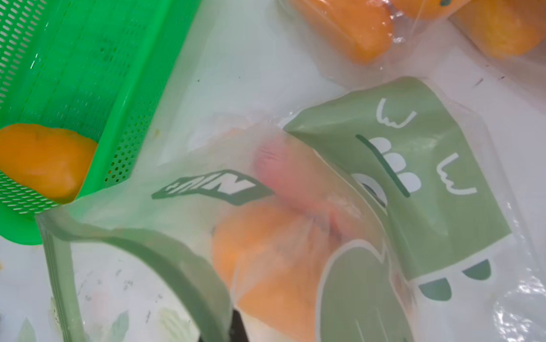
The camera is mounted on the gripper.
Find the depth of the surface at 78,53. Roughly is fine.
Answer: 34 cm.
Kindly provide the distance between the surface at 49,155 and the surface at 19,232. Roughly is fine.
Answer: 7 cm.
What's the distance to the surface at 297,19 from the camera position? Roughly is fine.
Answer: 32 cm.
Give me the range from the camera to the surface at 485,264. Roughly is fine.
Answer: 27 cm.
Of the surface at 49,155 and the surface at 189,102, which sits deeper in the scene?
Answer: The surface at 189,102.
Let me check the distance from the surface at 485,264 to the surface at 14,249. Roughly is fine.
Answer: 45 cm.
